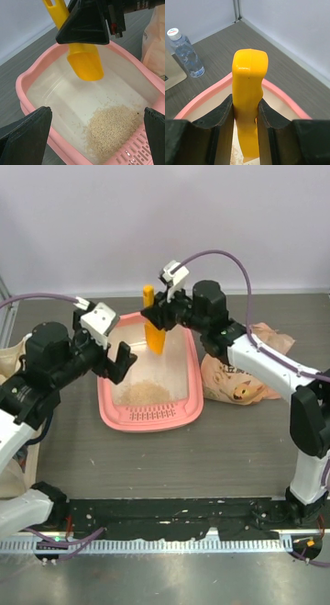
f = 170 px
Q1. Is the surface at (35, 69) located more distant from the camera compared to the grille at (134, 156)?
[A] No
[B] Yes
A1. B

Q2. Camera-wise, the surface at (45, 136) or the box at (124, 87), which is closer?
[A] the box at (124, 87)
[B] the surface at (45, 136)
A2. B

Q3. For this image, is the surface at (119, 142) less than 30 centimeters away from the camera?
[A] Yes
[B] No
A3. B

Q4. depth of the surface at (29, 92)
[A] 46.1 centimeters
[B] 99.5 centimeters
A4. A

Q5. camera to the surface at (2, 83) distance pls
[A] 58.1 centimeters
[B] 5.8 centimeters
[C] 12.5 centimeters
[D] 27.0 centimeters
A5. A

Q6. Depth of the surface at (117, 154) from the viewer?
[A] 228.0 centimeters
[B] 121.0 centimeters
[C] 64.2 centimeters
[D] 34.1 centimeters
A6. D

